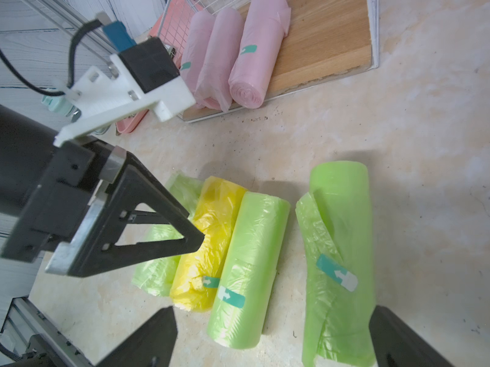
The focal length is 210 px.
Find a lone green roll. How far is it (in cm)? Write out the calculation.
Location: (337, 241)
Edge pixels: (307, 265), (373, 263)
Span in pixels = √((373 − 307)² + (265 − 263)²) = 66 px
True span ≈ 4.6 cm
Distance from the camera = focal length × true span / span in pixels = 210 × 4.6 / 66 = 14.6 cm
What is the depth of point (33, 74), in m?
0.533
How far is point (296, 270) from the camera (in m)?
0.202
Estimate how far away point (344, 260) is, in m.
0.140
